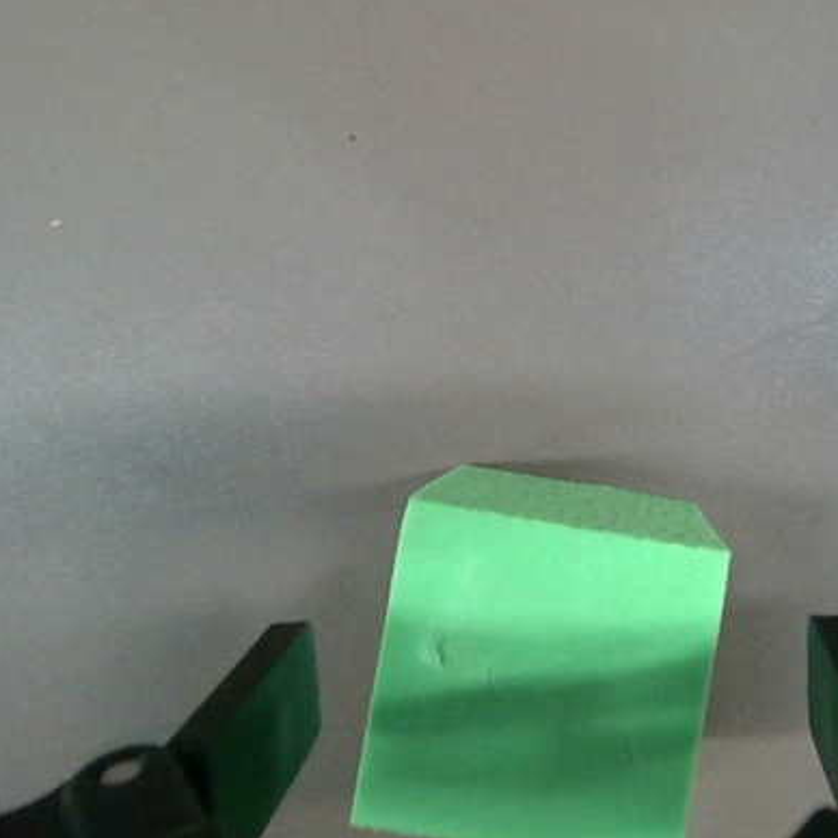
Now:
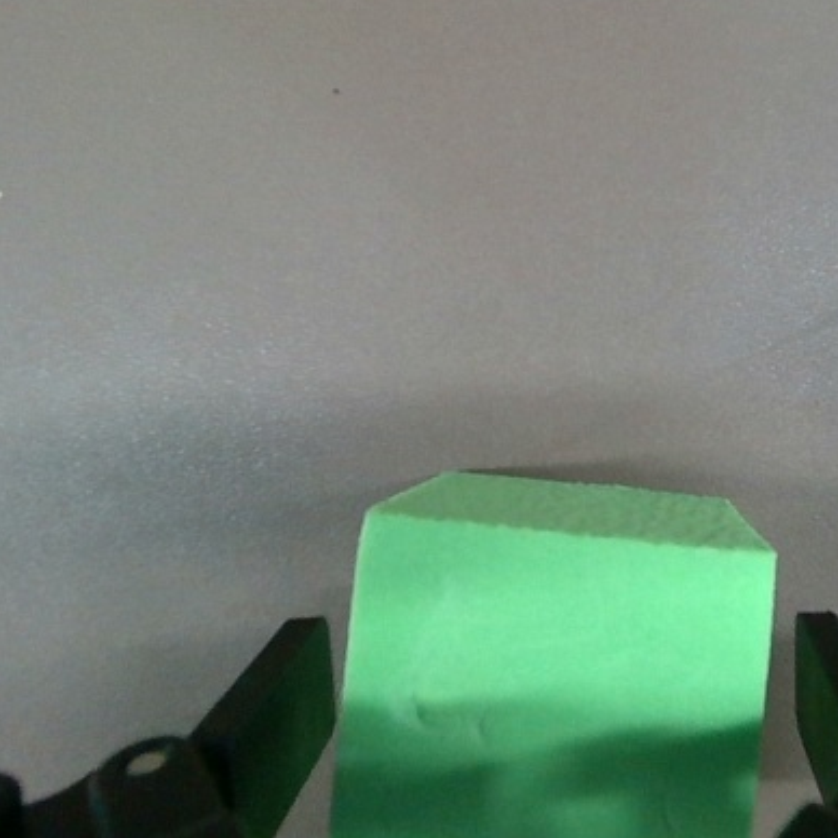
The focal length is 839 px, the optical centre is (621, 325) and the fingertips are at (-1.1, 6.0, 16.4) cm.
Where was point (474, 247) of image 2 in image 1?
[470, 273]
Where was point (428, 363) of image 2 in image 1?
[431, 373]
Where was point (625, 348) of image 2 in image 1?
[599, 362]
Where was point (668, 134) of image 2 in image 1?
[637, 179]
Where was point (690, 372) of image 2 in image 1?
[653, 383]
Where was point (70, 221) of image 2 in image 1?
[117, 245]
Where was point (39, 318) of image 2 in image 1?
[92, 330]
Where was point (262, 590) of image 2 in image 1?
[286, 566]
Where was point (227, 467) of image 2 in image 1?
[256, 461]
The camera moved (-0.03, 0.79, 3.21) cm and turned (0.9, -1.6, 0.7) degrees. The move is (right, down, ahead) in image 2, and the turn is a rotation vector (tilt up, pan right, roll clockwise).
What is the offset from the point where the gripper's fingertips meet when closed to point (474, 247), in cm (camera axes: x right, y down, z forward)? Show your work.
In image 1: (470, 273)
Lens distortion: small
With the camera's turn undone = (470, 273) rotated by (-0.9, 1.6, -0.7) degrees = (494, 288)
Parallax in y = 288 − 247 = 41 px
Pixels from centre = 288 − 325 = -37 px
Depth = (focal length × move down − pixels from centre × move ahead) / parallax = (839 × 0.79 − (-37) × 3.21) / 41 = (662.81 − (-118.77)) / 41 = 781.58 / 41 = 19.1 cm
Right of the camera = (x − centre x) × depth / focal length = (474 − 621) × 19.1 / 839 = -3.3 cm
Down from the camera = (y − centre y) × depth / focal length = (247 − 325) × 19.1 / 839 = -1.8 cm
From the fingertips = (right, down, depth) − fingertips = (-3.3, -1.8, 19.1) − (-1.1, 6.0, 16.4) = (-2.2, -7.8, 2.7) cm
Is that point where the fingertips would close? no
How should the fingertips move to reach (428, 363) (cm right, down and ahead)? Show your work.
In image 1: (431, 373)
Lens distortion: small
With the camera's turn undone = (431, 373) rotated by (-0.9, 1.6, -0.7) degrees = (456, 388)
Parallax in x = 456 − 428 = 28 px
Pixels from centre = 456 − 621 = -165 px
Depth = (focal length × move right − pixels from centre × move ahead) / parallax = (839 × (-0.03) − (-165) × 3.21) / 28 = (-25.17 − (-529.65)) / 28 = 504.48 / 28 = 18.0 cm
Right of the camera = (x − centre x) × depth / focal length = (428 − 621) × 18.0 / 839 = -4.1 cm
Down from the camera = (y − centre y) × depth / focal length = (363 − 325) × 18.0 / 839 = 0.8 cm
From the fingertips = (right, down, depth) − fingertips = (-4.1, 0.8, 18.0) − (-1.1, 6.0, 16.4) = (-3.0, -5.2, 1.6) cm
Is that point where the fingertips would close? no
